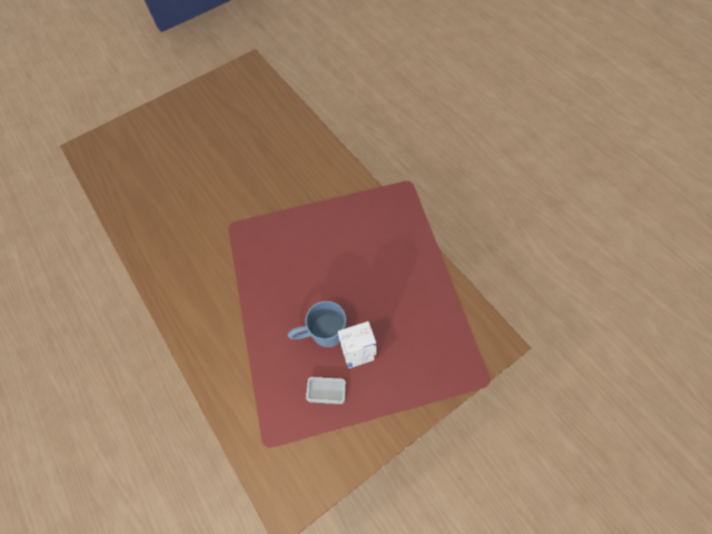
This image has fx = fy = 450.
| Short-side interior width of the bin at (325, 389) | 3.7 cm |
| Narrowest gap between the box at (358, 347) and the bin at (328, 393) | 2.5 cm |
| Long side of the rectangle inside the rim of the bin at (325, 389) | 6.4 cm |
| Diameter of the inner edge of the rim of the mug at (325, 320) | 7.2 cm |
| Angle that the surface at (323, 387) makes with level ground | 1 degree |
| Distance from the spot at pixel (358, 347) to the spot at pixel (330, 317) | 14.5 cm |
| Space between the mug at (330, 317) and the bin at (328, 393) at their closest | 6.1 cm |
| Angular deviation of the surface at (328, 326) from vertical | 90 degrees |
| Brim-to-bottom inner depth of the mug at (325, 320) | 5.7 cm |
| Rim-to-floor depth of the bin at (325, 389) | 1.3 cm |
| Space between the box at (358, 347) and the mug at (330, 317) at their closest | 0.6 cm |
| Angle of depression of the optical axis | 64 degrees |
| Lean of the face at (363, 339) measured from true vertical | 89 degrees |
